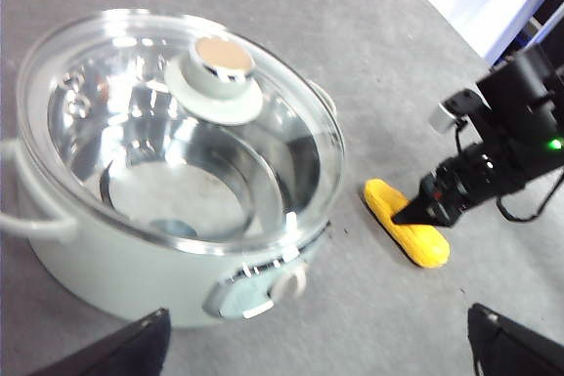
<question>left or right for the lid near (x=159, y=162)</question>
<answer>left</answer>
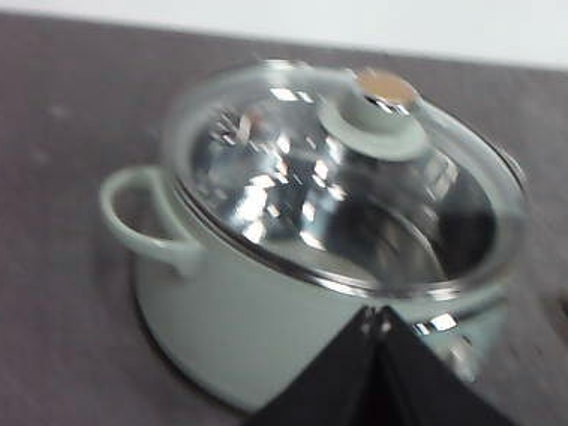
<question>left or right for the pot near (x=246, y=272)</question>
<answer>left</answer>
